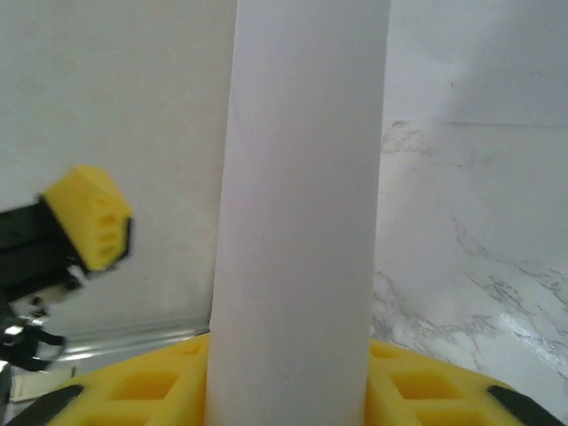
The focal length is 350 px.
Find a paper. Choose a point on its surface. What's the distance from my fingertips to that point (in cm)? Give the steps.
Where the fingertips would meet: at (286, 350), depth: about 9.3 cm
Paper: at (290, 321), depth: about 6.0 cm
Forward = object depth - fingertip depth = 6.0 - 9.3 = -3.3 cm
Right of the fingertips: about 0.1 cm
Down from the fingertips: about -1.8 cm
Distance = sqrt(forward^2 + right^2 + down^2) = sqrt((-3.3)^2 + 0.1^2 + (-1.8)^2) = 3.8 cm
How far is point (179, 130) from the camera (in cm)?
53.9
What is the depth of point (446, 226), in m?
0.259
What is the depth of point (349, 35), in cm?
6.4
